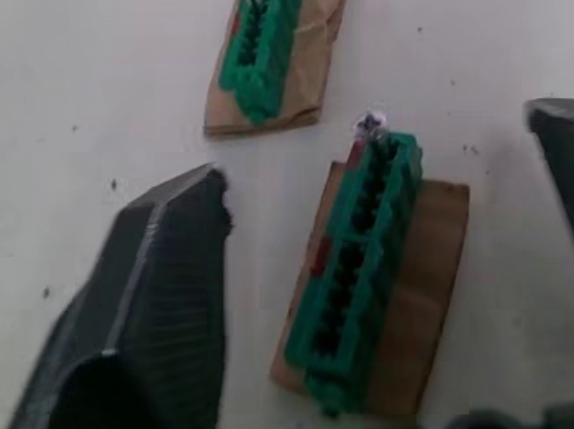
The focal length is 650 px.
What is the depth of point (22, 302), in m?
0.124
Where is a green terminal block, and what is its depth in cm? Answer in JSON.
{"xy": [338, 321], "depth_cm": 9.5}
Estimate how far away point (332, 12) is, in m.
0.139
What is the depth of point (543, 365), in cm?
9.4
